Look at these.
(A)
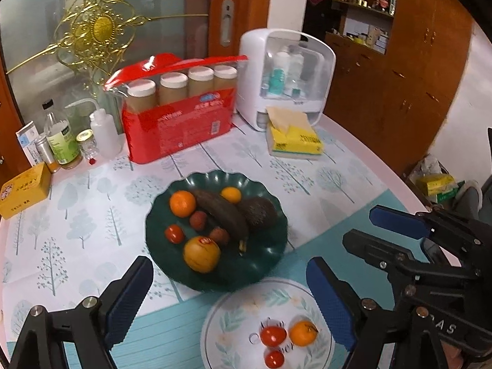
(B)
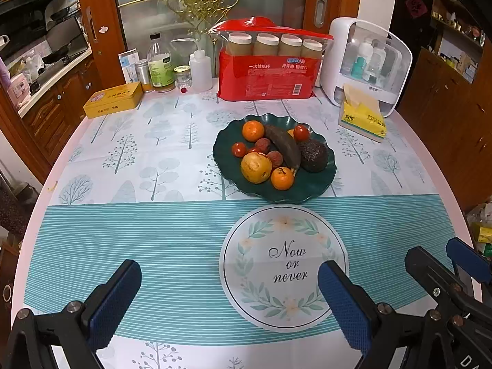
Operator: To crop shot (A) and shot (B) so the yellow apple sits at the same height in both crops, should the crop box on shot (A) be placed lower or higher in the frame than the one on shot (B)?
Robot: lower
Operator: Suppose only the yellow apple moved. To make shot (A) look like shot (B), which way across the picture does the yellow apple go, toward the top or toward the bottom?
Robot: toward the top
